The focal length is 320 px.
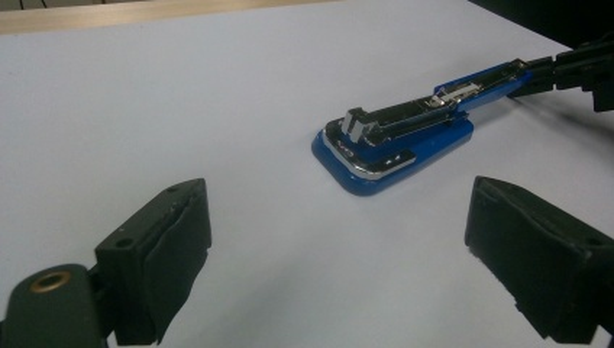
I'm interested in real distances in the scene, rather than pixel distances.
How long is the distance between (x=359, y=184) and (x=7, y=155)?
20.0cm

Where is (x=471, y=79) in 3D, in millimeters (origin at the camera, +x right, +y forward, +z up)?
(135, 257, 78)

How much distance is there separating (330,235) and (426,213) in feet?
0.215

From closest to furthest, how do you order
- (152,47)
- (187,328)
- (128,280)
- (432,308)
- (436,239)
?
(128,280) → (187,328) → (432,308) → (436,239) → (152,47)

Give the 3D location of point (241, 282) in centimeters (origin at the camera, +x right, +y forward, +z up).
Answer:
(-3.1, 14.9, -5.1)

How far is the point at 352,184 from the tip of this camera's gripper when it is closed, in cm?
8.2

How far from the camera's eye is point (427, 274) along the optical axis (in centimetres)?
16.7

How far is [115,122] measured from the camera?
8.04 inches

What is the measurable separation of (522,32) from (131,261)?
57.8 cm

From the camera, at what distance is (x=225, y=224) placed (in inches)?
6.60

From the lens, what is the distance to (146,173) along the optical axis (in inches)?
7.13

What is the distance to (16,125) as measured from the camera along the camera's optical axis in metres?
0.189

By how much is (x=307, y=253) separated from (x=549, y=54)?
1.509 feet

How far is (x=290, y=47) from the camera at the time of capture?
0.312m

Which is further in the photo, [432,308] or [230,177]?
[230,177]

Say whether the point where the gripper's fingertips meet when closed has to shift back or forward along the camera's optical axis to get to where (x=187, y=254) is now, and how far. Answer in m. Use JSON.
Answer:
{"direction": "back", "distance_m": 0.033}

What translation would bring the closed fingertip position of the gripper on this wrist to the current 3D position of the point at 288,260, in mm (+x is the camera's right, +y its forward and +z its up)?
(-19, 47, -36)

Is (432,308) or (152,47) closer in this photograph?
(432,308)

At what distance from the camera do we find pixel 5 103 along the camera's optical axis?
0.199 metres

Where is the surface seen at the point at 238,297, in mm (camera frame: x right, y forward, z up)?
(-32, 144, -57)

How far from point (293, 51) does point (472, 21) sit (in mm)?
318

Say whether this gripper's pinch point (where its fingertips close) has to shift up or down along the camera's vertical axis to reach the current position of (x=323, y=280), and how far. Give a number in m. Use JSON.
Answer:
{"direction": "down", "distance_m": 0.045}

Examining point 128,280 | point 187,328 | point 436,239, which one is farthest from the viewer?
point 436,239

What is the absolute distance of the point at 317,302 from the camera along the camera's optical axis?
14.8 cm

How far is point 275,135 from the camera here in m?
0.221

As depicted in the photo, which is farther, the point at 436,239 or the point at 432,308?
the point at 436,239

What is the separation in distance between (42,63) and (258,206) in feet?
0.669
